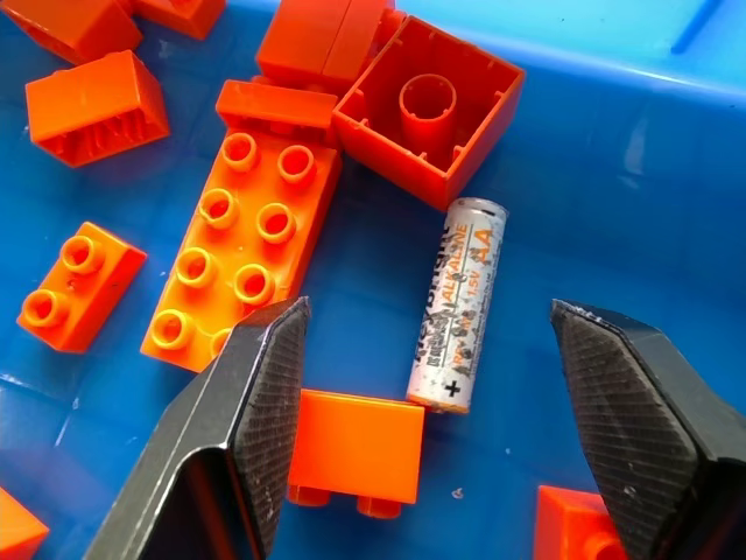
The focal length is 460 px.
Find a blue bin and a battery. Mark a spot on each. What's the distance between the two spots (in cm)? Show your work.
Blue bin: at (618, 169), depth ≈ 11.9 cm
Battery: at (451, 331), depth ≈ 10.3 cm
Gap across the image ≈ 6.2 cm
Depth gap = 11.9 - 10.3 = 1.6 cm
Total distance = √(gap across the image² + depth gap²) = √(6.2² + 1.6²) = 6.4 cm
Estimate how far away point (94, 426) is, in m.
0.12
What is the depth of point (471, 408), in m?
0.11
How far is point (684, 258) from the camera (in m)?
0.11
